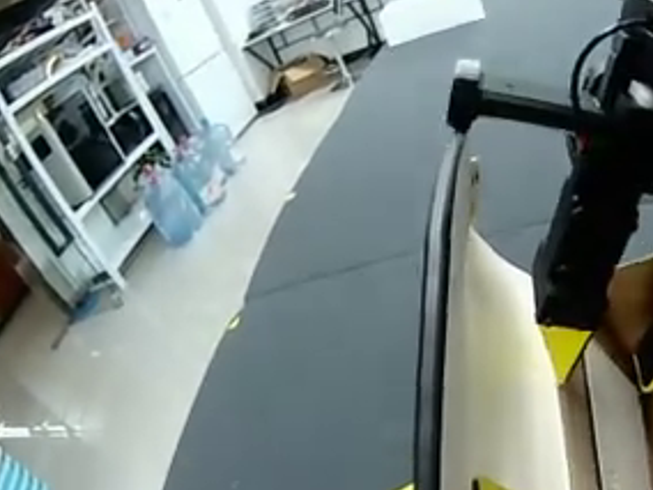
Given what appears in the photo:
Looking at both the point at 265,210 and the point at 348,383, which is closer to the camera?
the point at 348,383

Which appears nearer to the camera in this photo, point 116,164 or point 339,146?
point 339,146

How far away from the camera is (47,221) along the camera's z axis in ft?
9.752

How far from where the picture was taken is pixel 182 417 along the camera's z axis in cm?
188.7

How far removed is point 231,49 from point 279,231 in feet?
16.987

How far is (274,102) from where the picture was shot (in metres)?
5.478

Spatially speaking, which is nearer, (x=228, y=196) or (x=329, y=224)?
(x=329, y=224)

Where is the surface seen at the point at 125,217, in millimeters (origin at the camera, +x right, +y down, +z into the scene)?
(-1734, -272, 3919)

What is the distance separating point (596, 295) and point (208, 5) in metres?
5.869

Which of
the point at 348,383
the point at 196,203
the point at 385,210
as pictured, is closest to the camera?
the point at 348,383

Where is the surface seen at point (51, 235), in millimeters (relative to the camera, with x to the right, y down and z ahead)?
(-1938, -126, 3009)

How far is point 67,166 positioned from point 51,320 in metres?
1.323

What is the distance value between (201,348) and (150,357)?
0.401 m

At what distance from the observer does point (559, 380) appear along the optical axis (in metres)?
0.164

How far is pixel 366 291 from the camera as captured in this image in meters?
0.494

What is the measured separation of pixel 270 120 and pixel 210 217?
1.854 m

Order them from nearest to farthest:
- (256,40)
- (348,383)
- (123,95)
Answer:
(348,383) < (123,95) < (256,40)

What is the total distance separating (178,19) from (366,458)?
5264 mm

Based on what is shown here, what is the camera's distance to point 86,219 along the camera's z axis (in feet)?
11.322

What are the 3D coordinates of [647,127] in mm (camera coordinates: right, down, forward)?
(74, -31, 96)

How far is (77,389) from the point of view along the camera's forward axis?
2.617 m

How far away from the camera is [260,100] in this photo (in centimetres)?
545.3

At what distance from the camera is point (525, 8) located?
1277 mm
